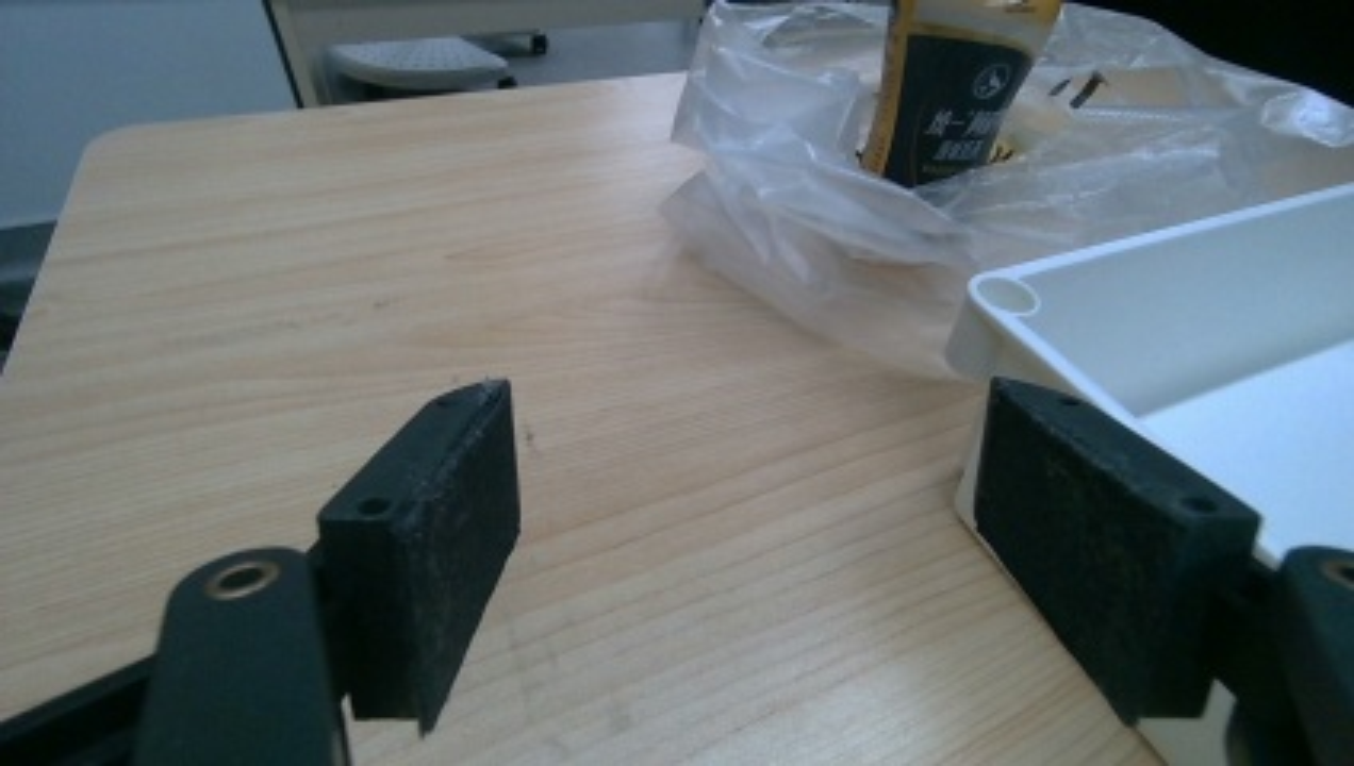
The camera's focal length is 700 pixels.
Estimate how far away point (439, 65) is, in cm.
168.0
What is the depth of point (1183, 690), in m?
0.069
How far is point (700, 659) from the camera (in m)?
0.194
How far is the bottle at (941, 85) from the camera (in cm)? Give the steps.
Actual size ≈ 4.9 cm
Edges: (882, 74), (1013, 99)
Size in pixels = sqrt((1013 - 882)^2 + (99 - 74)^2) = 133 px
Depth = focal length * actual size / size in pixels = 700 * 4.9 / 133 = 25.8 cm
